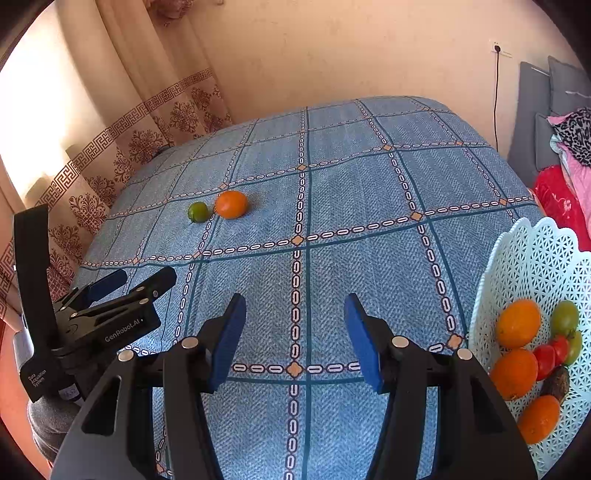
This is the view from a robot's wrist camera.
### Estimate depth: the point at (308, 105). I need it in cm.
Close to 99.2 cm.

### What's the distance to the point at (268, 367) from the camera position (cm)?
Approximately 16.4 cm.

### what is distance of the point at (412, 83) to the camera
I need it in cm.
79.0 cm or so.

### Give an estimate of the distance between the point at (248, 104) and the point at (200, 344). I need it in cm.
About 121.7 cm apart.

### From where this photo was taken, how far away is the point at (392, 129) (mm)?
About 310 mm from the camera.

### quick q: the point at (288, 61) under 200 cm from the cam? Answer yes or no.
Yes.

